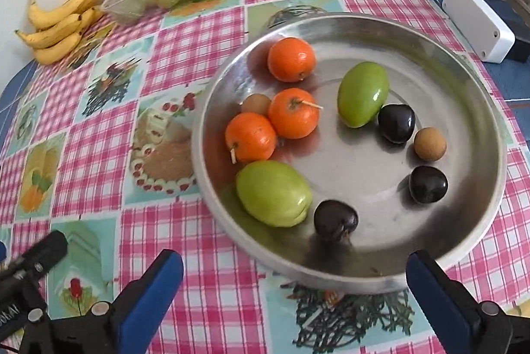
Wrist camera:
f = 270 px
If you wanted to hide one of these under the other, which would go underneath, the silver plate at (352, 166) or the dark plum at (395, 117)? The dark plum
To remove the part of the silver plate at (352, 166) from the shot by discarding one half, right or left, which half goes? Right
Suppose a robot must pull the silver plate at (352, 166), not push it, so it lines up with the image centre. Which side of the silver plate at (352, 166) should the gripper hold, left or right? Left
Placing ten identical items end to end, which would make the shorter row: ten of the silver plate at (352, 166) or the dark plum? The dark plum
